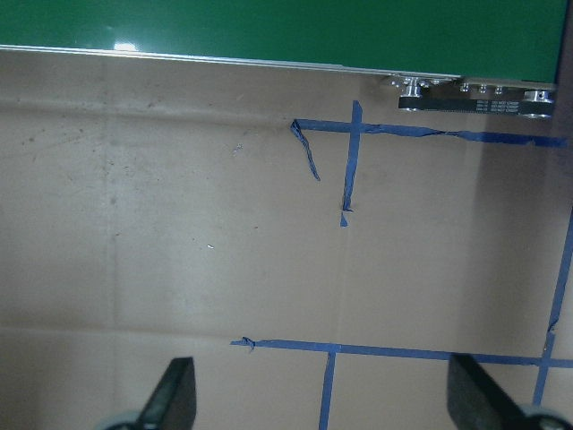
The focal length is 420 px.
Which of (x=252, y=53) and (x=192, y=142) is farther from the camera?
(x=192, y=142)

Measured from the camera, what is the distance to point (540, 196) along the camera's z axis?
17.01 inches

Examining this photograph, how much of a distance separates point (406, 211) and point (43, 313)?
16.26 inches

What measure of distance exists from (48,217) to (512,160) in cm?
48.8

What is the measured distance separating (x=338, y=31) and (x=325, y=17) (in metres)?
0.016

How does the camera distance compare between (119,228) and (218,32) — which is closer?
(218,32)

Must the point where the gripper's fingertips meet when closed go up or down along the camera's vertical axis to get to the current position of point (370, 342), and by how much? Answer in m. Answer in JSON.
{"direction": "down", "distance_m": 0.084}

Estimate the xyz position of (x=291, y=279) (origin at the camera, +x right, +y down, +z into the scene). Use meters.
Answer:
(0.003, 0.070, 0.451)

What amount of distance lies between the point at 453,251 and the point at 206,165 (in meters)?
0.276

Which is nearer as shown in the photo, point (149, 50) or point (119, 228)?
point (149, 50)

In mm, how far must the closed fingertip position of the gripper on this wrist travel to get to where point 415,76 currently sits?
268

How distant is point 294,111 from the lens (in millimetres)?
419

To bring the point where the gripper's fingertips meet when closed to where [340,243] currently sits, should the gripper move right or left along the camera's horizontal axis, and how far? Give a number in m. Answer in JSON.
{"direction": "right", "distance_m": 0.044}

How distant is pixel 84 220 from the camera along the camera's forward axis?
17.41 inches

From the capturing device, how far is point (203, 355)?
0.468m

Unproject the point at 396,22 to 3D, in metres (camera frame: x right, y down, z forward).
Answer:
(0.088, -0.156, 0.338)

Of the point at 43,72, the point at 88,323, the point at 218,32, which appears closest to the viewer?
the point at 218,32

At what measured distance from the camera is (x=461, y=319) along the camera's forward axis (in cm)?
45.7

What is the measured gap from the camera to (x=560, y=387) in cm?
47.1

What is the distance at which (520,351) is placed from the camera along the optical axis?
463mm

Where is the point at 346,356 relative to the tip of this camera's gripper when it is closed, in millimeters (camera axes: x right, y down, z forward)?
(54, 100, 306)

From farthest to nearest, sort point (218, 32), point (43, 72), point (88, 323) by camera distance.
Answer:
point (88, 323) → point (43, 72) → point (218, 32)

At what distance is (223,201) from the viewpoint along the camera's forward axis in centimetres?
43.7

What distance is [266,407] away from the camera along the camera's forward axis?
479mm

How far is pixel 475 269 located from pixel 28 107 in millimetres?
496

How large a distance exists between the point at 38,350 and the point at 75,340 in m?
0.046

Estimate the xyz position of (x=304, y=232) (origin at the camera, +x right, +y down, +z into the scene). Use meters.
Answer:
(0.017, 0.018, 0.442)
